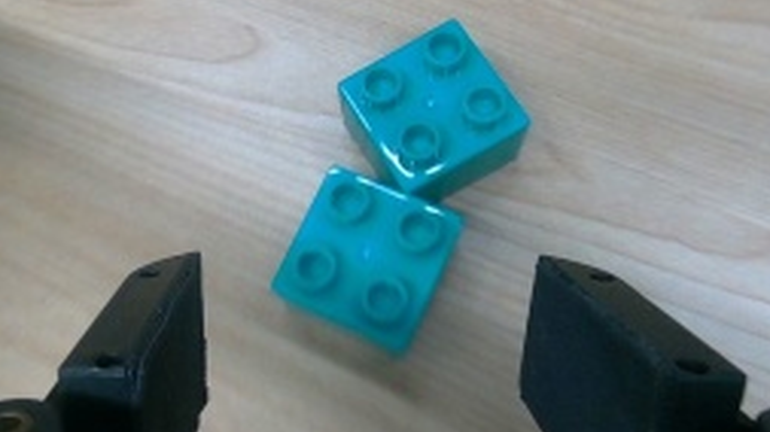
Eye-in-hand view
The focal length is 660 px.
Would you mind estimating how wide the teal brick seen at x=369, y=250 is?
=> approximately 1.2 inches
